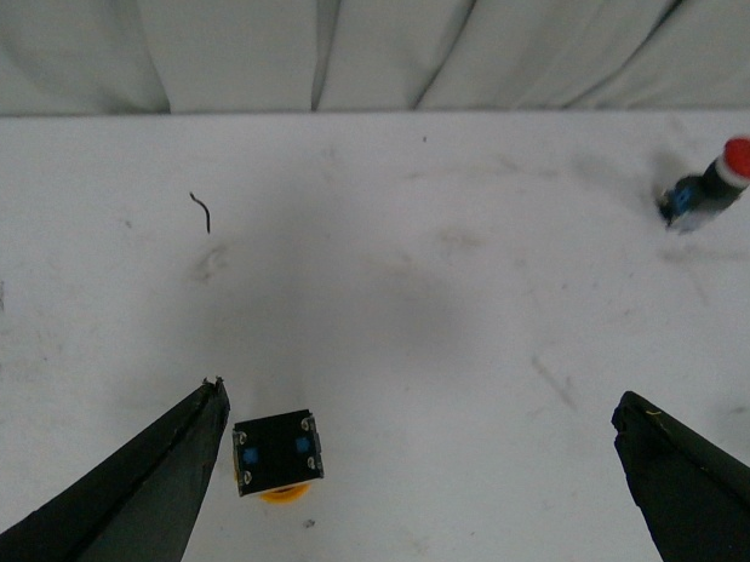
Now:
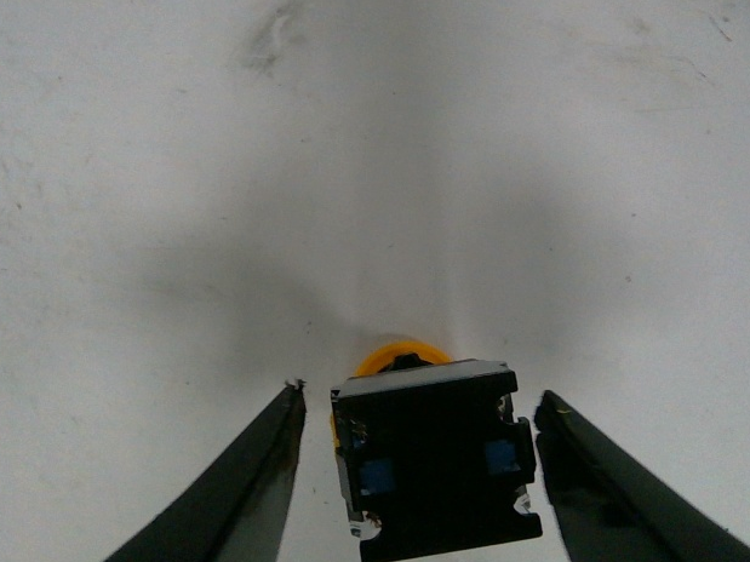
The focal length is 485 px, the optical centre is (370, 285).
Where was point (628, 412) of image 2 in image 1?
[413, 466]
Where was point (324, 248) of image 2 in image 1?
[233, 378]
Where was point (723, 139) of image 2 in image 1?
[453, 313]
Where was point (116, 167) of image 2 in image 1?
[111, 335]
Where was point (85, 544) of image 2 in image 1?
out of view
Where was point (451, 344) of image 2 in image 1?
hidden
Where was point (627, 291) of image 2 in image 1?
[407, 395]
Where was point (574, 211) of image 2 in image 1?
[376, 353]
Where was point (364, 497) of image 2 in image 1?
[244, 465]
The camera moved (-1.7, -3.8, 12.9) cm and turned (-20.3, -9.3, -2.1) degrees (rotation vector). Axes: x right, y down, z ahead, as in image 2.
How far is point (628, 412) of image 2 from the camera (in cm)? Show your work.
Same point in image 1: (413, 466)
Lens distortion: small
With the camera's turn undone = (413, 466) rotated by (20.3, 9.3, 2.1) degrees = (486, 291)
Shift in x = 486 − 628 = -142 px
Pixels from centre = 486 − 370 = 116 px
Depth = (focal length × move right − pixels from centre × move ahead) ÷ shift = (485 × (-1.7) − 116 × 12.9) ÷ (-142) = (-824.5 − 1496.4) ÷ (-142) = -2320.9 ÷ (-142) = 16.3 cm
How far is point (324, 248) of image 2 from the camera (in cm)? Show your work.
Same point in image 1: (233, 378)
Lens distortion: small
With the camera's turn undone = (233, 378) rotated by (20.3, 9.3, 2.1) degrees = (316, 200)
Shift in y = 200 − 248 = -48 px
Pixels from centre = 200 − 285 = -85 px
Depth = (focal length × move down − pixels from centre × move ahead) ÷ shift = (485 × (-3.8) − (-85) × 12.9) ÷ (-48) = (-1843 − (-1096.5)) ÷ (-48) = -746.5 ÷ (-48) = 15.6 cm
